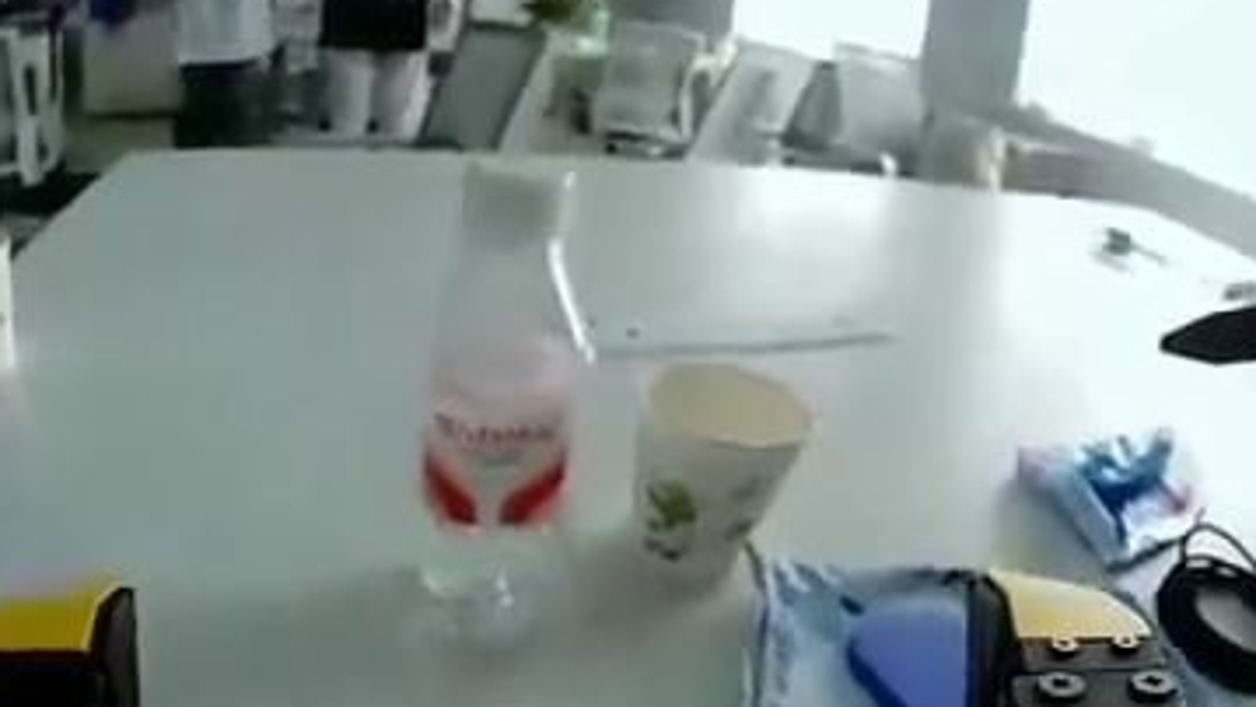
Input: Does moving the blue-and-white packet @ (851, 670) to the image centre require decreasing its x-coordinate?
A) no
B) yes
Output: B) yes
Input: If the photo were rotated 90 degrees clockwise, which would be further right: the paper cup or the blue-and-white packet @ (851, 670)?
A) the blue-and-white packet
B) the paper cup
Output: B) the paper cup
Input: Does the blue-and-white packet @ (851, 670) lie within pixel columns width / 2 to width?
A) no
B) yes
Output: B) yes
